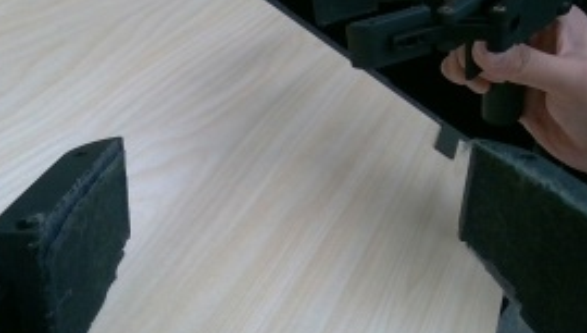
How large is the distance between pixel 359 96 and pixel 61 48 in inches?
10.34

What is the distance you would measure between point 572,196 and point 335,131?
330mm

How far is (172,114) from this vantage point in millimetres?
340

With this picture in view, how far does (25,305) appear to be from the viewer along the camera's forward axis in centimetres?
6.5

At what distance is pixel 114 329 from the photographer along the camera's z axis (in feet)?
0.776

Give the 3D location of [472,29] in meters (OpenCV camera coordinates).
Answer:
(0.085, -0.065, 0.228)

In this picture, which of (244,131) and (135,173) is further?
(244,131)

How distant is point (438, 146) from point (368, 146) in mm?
81

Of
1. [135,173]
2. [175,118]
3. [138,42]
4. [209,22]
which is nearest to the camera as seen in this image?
[135,173]

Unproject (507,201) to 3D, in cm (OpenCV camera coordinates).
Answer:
(3.8, 0.6, 8.9)

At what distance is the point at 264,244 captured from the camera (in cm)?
30.6

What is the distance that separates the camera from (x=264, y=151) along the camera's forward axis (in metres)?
0.355

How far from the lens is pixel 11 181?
25.8 cm

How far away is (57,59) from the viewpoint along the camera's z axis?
1.064ft

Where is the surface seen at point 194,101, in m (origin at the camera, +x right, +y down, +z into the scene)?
(-0.076, -0.050, 0.356)

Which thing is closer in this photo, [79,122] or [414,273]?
[79,122]

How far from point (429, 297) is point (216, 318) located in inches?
6.11

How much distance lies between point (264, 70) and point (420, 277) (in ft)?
0.692

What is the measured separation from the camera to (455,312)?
0.340 meters

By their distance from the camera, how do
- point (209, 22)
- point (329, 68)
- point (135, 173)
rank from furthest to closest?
point (329, 68)
point (209, 22)
point (135, 173)

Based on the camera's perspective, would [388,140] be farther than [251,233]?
Yes

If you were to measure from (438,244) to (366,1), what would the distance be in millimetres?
192

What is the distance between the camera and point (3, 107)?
0.283 metres
